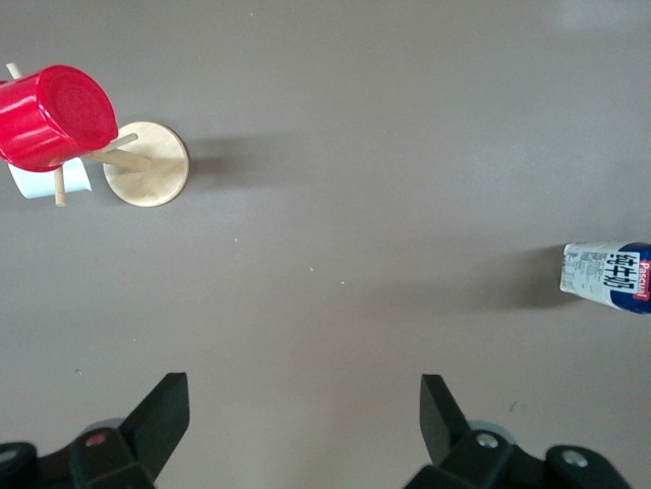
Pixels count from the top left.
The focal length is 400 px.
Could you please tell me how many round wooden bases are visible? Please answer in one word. One
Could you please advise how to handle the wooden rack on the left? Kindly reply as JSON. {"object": "wooden rack", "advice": "Move it slowly and keep it upright so that the items hanging on it do not fall off."}
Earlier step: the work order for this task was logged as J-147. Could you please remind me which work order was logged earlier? The work order logged earlier was J-147.
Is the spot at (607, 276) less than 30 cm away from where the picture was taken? no
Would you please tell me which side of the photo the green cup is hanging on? The hanging cup is red, on the left.
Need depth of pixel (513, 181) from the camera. 59.7 cm or so.
